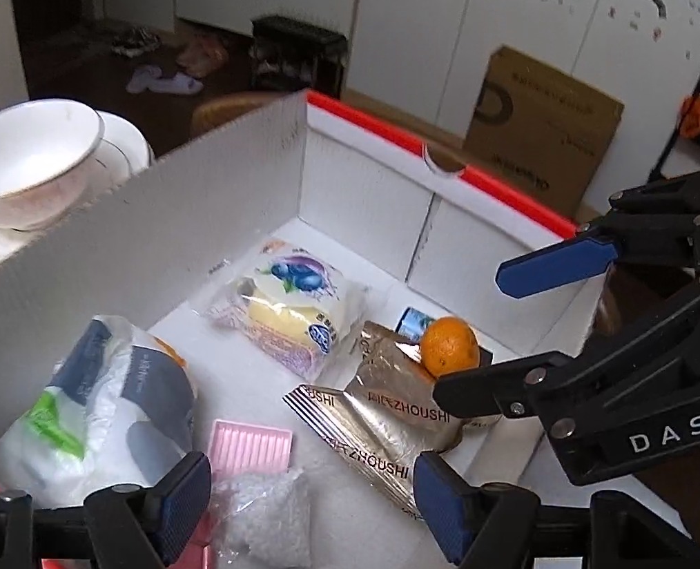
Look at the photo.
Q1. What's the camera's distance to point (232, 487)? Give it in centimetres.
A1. 21.9

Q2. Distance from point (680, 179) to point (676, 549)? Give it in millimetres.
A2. 178

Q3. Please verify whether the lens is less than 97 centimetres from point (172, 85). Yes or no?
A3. No.

